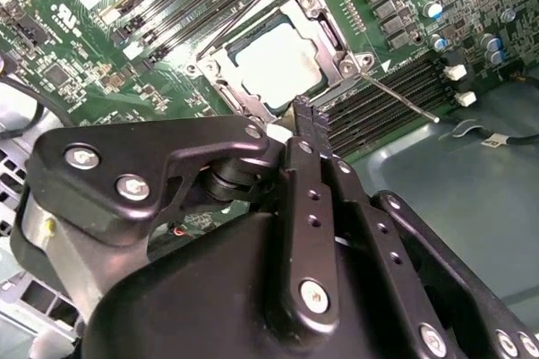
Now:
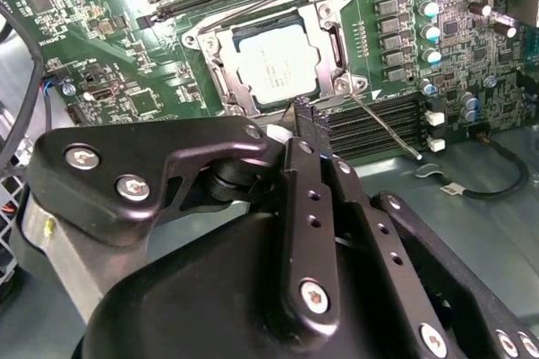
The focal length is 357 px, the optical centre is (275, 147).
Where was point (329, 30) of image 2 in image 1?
[317, 18]
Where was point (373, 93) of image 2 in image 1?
[384, 65]
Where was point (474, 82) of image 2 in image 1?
[490, 22]
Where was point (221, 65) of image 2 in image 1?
[226, 83]
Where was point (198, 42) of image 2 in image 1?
[199, 68]
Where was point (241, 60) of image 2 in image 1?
[242, 73]
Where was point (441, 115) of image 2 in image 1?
[461, 66]
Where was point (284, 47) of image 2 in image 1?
[278, 49]
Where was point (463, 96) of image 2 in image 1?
[482, 39]
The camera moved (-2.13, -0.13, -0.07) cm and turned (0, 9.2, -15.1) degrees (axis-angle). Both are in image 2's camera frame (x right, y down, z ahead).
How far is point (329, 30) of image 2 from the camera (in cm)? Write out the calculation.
Same point in image 1: (317, 18)
Lens distortion: small
Corrected for the turn = (317, 18) rotated by (0, -9.2, 15.1) degrees = (292, 27)
Disparity in x = 292 - 329 = -37 px
Pixels from centre = 292 - 275 = 17 px
Depth = (focal length * move right - pixels from centre * move ahead) / disparity = (357 * (-2.13) - 17 * (-0.07)) / (-37) = (-760.41 - (-1.19)) / (-37) = -759.22 / (-37) = 20.5 cm
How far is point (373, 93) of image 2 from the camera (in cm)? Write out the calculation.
Same point in image 1: (384, 65)
Lens distortion: small
Corrected for the turn = (384, 65) rotated by (0, -9.2, 15.1) degrees = (341, 91)
Disparity in x = 341 - 373 = -32 px
Pixels from centre = 341 - 275 = 66 px
Depth = (focal length * move right - pixels from centre * move ahead) / disparity = (357 * (-2.13) - 66 * (-0.07)) / (-32) = (-760.41 - (-4.62)) / (-32) = -755.79 / (-32) = 23.6 cm
